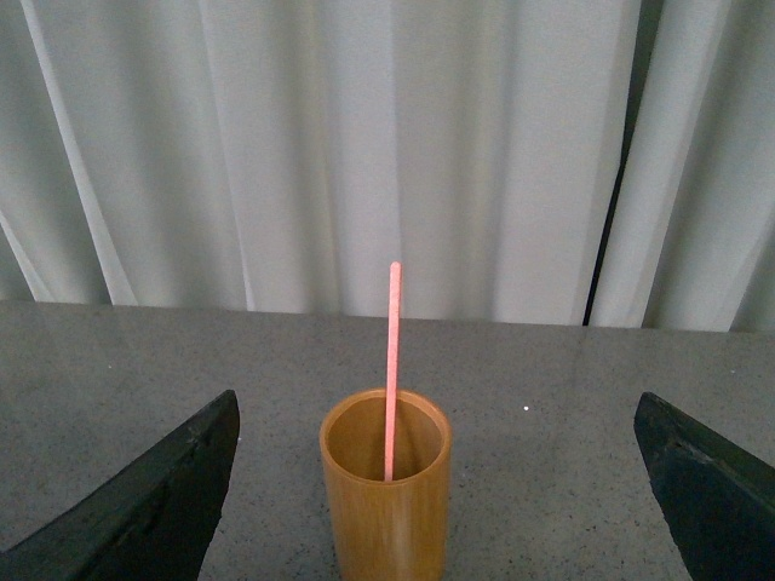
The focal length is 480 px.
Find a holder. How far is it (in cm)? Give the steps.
Location: (385, 515)
Opposite edges: (326, 484), (448, 484)
Size in pixels = 448 - 326 = 122 px
True size ≈ 7.3 cm
Distance = focal length · true size / size in pixels = 480 · 7.3 / 122 = 28.7 cm
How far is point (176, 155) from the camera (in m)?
0.596
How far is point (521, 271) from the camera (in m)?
0.610
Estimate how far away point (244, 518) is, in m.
0.392
